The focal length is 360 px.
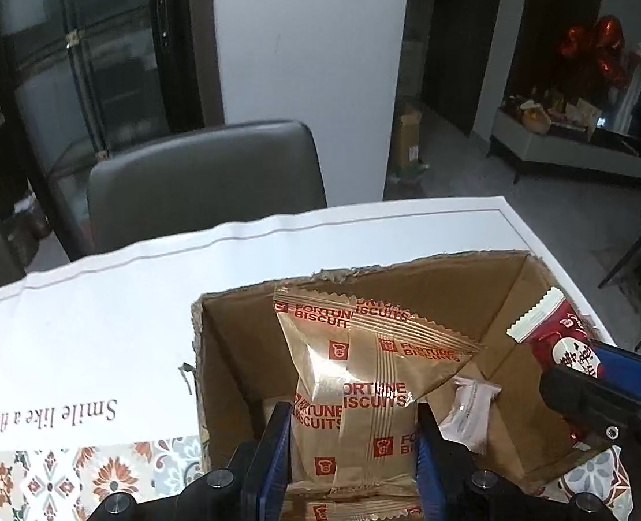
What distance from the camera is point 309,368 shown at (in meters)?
0.09

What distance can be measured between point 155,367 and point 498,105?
2532mm

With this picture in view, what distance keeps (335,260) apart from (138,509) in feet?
1.29

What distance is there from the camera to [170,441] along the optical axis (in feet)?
0.91

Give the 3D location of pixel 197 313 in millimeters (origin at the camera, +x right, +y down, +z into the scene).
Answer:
(-69, 28, 189)

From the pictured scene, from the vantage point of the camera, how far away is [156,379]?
324 millimetres

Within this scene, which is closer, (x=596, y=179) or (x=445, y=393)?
(x=445, y=393)

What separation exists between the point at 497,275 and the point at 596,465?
9.46 inches

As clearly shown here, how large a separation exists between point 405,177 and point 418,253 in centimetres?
110.4

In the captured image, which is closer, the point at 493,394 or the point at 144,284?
the point at 493,394

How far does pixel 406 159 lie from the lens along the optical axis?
1.40 m

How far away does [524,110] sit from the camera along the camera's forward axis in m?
1.78

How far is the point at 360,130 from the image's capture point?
4.129 ft

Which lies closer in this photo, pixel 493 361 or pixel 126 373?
pixel 493 361

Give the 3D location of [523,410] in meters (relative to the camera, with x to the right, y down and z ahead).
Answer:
(0.171, 0.122, 0.244)

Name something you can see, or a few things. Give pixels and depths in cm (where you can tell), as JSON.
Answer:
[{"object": "open cardboard box", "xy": [524, 300], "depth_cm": 24.0}, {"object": "red packet", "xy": [558, 341], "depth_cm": 11.0}, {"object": "patterned cloth", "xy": [27, 497]}]

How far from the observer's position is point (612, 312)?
1266mm

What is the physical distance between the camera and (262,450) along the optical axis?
0.08 metres
